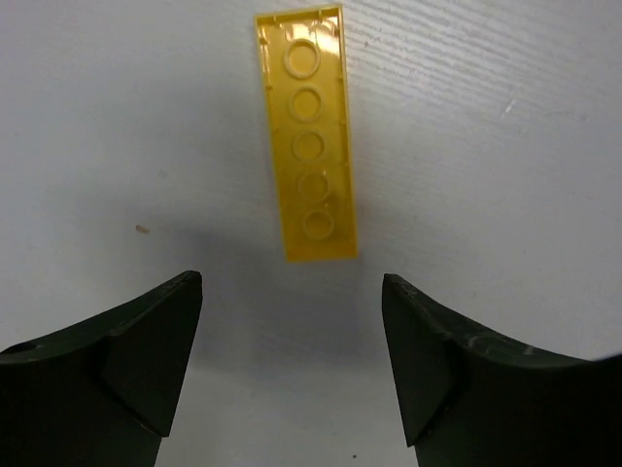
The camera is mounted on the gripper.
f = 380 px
how much further does the gripper need to advance to be level with the yellow brick at (309, 146)
Report lengths in inches. Number only.
Answer: 1.6
what sideways move puts the gripper in line with the yellow brick at (309, 146) in inches? Number only. Count right as positive.
Answer: 0.3
